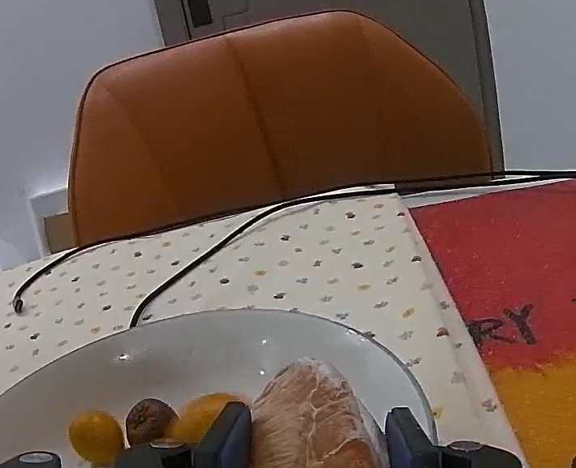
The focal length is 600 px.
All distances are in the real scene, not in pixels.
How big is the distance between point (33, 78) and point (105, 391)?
1576 millimetres

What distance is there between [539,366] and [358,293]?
12.6cm

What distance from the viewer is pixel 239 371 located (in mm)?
270

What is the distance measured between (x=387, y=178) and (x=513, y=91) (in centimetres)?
98.9

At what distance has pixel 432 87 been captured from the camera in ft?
2.21

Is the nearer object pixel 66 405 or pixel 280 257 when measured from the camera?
pixel 66 405

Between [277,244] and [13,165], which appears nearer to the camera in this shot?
[277,244]

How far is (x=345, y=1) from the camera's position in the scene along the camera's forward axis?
1.56m

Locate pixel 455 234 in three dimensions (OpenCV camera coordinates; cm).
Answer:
(11.4, -0.1, 40.5)

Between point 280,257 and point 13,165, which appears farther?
point 13,165

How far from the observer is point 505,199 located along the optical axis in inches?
17.45

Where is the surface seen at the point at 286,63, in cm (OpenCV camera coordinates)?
(-0.3, -20.0, 69.6)

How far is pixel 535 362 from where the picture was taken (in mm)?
263

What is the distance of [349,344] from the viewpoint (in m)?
0.24

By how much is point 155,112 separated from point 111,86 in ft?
0.19

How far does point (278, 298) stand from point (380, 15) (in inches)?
54.35

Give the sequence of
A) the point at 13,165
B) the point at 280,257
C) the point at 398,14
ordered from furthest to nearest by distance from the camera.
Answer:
the point at 13,165 → the point at 398,14 → the point at 280,257

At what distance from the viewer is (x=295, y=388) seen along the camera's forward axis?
0.14 meters

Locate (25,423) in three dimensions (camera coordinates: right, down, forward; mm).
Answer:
(-123, 86, 254)

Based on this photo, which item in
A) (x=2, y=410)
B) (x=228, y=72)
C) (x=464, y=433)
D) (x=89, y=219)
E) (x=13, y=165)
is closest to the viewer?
(x=464, y=433)

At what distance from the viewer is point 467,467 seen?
9.1 centimetres

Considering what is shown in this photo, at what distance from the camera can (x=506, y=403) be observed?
242 millimetres

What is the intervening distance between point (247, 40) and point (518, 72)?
983 millimetres
